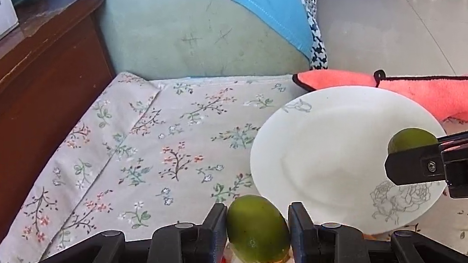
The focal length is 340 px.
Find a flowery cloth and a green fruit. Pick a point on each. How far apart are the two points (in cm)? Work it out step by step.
Flowery cloth: at (148, 159), depth ≈ 38.0 cm
Green fruit: at (259, 235), depth ≈ 13.4 cm
Gap across the image ≈ 13.1 cm
Depth gap = 38.0 - 13.4 = 24.6 cm
Straight-line distance = sqrt(gap across the image^2 + depth gap^2) = sqrt(13.1^2 + 24.6^2) = 27.9 cm
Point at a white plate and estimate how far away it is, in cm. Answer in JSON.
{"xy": [319, 153], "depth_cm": 34.7}
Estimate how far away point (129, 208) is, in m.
0.322
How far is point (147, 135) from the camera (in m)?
0.424
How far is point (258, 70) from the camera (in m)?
0.501
